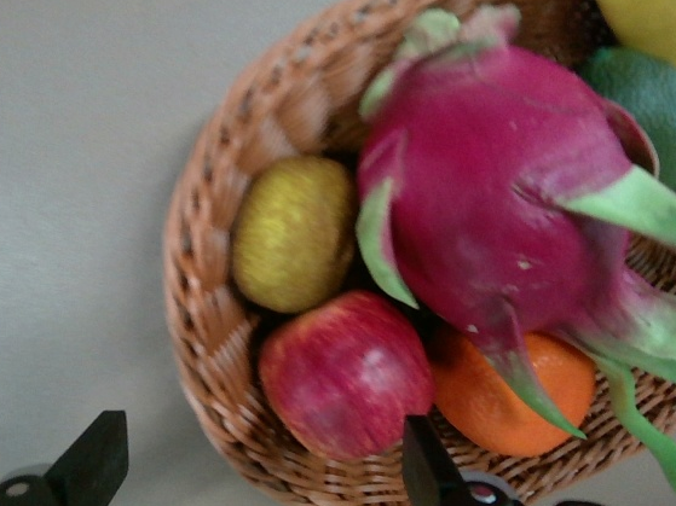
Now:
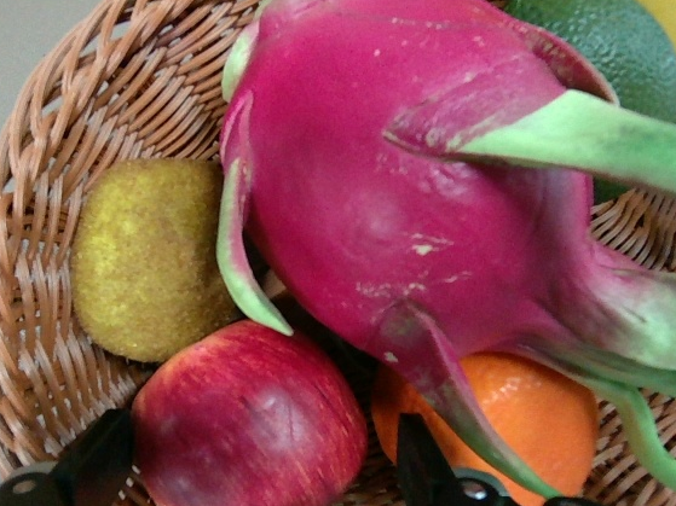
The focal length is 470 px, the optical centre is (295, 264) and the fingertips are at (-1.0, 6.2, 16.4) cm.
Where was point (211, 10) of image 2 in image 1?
[362, 44]
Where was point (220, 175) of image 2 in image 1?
[355, 179]
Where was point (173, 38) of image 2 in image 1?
[331, 64]
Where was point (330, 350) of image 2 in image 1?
[411, 319]
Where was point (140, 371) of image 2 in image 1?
[257, 314]
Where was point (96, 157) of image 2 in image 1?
[262, 152]
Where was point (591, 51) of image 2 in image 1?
[641, 110]
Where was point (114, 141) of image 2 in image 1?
[274, 139]
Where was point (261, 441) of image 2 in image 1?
[374, 385]
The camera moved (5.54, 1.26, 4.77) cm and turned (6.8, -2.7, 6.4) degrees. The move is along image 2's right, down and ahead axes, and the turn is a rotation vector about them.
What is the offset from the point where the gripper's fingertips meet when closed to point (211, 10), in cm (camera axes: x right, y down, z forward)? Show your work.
Match in image 1: (362, 44)
Lens distortion: small
Corrected for the turn = (362, 44) rotated by (-6.8, 2.7, -6.4) degrees = (360, 101)
Parallax in x = 360 - 211 = 149 px
Pixels from centre = 360 - 295 = 65 px
Depth = (focal length * move right - pixels from centre * move ahead) / parallax = (470 * 5.54 - 65 * 4.77) / 149 = (2603.8 - 310.05) / 149 = 2293.75 / 149 = 15.4 cm
Right of the camera = (x - centre x) * depth / focal length = (211 - 295) * 15.4 / 470 = -2.8 cm
Down from the camera = (y - centre y) * depth / focal length = (10 - 264) * 15.4 / 470 = -8.3 cm
From the fingertips = (right, down, depth) - fingertips = (-2.8, -8.3, 15.4) - (-1.0, 6.2, 16.4) = (-1.8, -14.5, -1.0) cm
Would closing now pinch that exact spot? no
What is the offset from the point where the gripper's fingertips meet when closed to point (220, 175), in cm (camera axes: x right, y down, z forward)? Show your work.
Match in image 1: (355, 179)
Lens distortion: small
Corrected for the turn = (355, 179) rotated by (-6.8, 2.7, -6.4) degrees = (370, 228)
Parallax in x = 370 - 220 = 150 px
Pixels from centre = 370 - 295 = 75 px
Depth = (focal length * move right - pixels from centre * move ahead) / parallax = (470 * 5.54 - 75 * 4.77) / 150 = (2603.8 - 357.75) / 150 = 2246.05 / 150 = 15.0 cm
Right of the camera = (x - centre x) * depth / focal length = (220 - 295) * 15.0 / 470 = -2.4 cm
Down from the camera = (y - centre y) * depth / focal length = (175 - 264) * 15.0 / 470 = -2.8 cm
From the fingertips = (right, down, depth) - fingertips = (-2.4, -2.8, 15.0) - (-1.0, 6.2, 16.4) = (-1.4, -9.0, -1.4) cm
Would closing now pinch that exact spot? no
